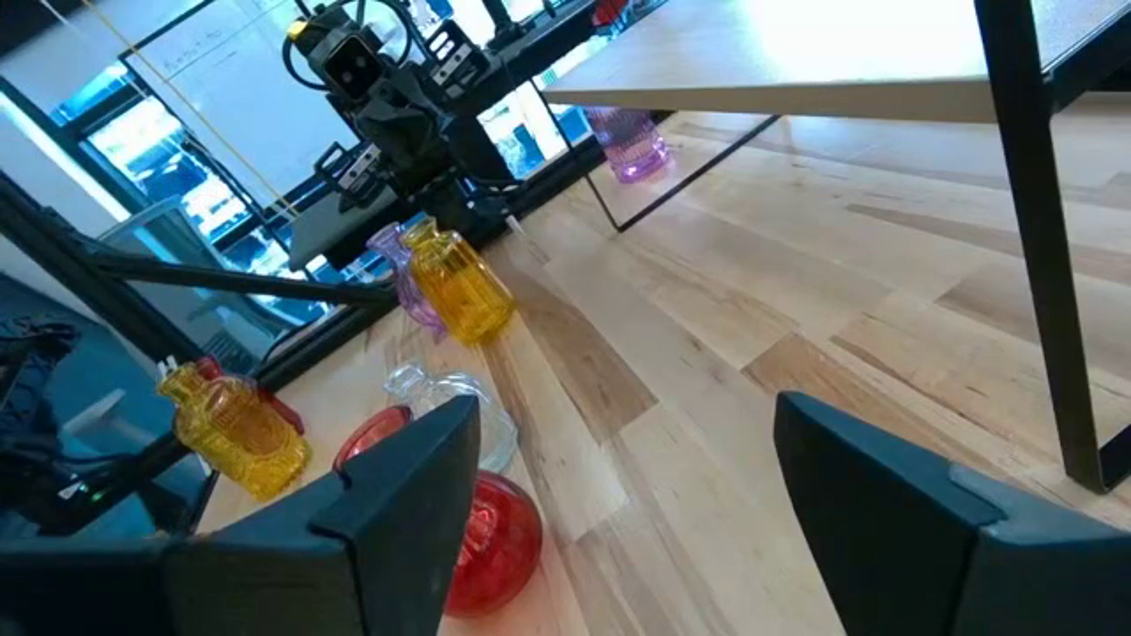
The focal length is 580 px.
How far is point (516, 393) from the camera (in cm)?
42.1
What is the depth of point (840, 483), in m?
0.08
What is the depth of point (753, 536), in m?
0.24
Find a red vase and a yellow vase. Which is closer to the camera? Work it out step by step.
Red vase: at (500, 548), depth ≈ 26.6 cm
Yellow vase: at (465, 292), depth ≈ 50.5 cm
Depths: 26.6 < 50.5
Closer to the camera: red vase
